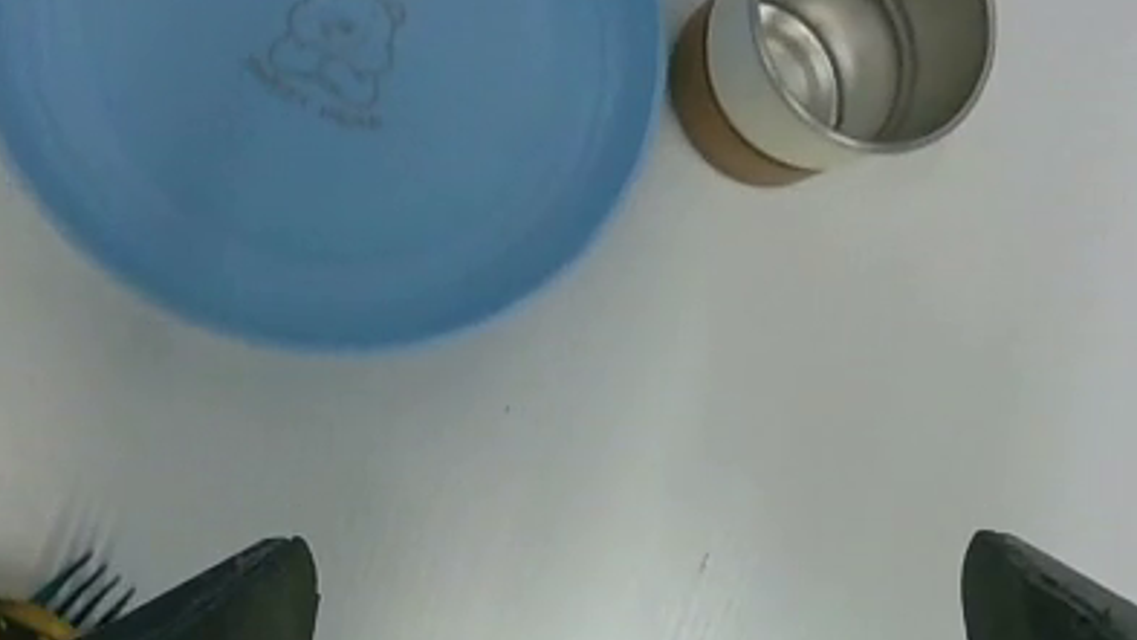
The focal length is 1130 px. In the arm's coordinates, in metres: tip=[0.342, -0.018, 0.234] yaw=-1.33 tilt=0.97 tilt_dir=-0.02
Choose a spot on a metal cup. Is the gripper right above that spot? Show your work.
Metal cup: pixel (849, 50)
Where the gripper would land: (407, 511)
Offset right in the image ≈ 0.141 m
Offset up in the image ≈ 0.152 m
Image right, in the arm's axes = (cos(yaw), sin(yaw)) = (cos(-1.33), sin(-1.33)) = (0.238, -0.971)
Image up, in the arm's axes = (-sin(yaw), cos(yaw)) = (0.971, 0.238)
Move = offset right × image right + offset up × image up = 0.141 × (0.238, -0.971) + 0.152 × (0.971, 0.238) = (0.181, -0.101) m
Target = tip + move = (0.342, -0.018) + (0.181, -0.101) = (0.523, -0.119) m
Length of the move = √(0.181² + (-0.101)²) = 0.207 m
Lined up (within 0.02 m)? 0.207 ≥ 0.02, so no
